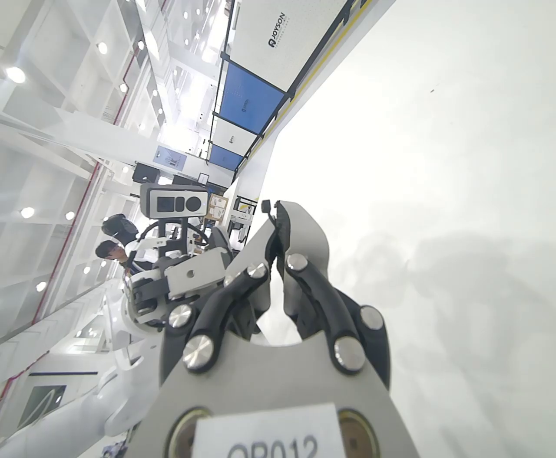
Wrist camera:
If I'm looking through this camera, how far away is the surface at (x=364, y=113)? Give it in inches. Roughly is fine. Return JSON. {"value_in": 12}
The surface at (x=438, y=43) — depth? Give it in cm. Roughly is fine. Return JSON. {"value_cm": 22}
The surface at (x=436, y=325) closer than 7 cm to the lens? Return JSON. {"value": false}
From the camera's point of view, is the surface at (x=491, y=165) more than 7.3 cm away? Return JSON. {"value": true}
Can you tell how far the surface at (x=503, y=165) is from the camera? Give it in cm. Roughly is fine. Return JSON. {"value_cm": 14}
